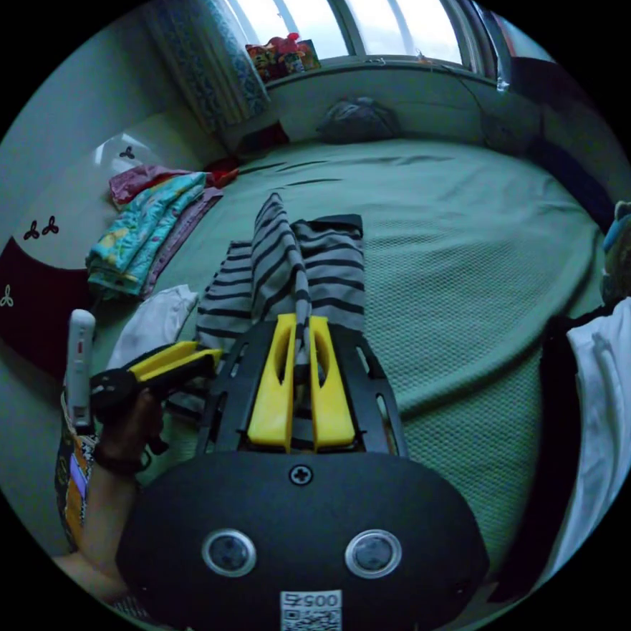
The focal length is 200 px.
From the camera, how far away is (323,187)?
0.47 m

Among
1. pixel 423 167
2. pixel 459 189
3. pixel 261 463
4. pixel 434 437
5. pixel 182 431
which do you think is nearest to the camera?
pixel 261 463

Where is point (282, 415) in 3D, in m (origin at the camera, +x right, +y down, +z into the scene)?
(-0.011, 0.035, 0.065)

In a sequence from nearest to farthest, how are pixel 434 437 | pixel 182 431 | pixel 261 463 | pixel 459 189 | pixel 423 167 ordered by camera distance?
pixel 261 463 → pixel 434 437 → pixel 182 431 → pixel 459 189 → pixel 423 167

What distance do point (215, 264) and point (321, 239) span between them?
0.25 metres

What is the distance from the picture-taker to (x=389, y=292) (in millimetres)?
252

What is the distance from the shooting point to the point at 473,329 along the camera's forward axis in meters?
0.20

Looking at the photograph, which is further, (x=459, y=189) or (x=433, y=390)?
(x=459, y=189)

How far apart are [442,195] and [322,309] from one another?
408 millimetres

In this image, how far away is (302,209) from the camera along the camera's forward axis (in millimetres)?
422

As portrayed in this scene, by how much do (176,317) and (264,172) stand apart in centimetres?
69.4

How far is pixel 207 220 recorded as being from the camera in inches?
22.28

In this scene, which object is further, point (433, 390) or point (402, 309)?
point (402, 309)

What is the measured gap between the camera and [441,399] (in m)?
0.17

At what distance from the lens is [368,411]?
0.07m

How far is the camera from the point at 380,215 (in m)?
0.34

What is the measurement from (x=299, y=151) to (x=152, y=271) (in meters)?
0.80

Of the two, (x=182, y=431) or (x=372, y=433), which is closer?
(x=372, y=433)

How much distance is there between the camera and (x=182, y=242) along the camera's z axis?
1.737 ft

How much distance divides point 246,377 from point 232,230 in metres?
0.50

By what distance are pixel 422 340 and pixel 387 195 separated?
1.136ft

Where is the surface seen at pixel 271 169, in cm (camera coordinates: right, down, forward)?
(-17.2, -59.6, 68.5)

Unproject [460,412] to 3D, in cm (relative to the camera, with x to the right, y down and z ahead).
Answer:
(15.1, 9.7, 16.1)
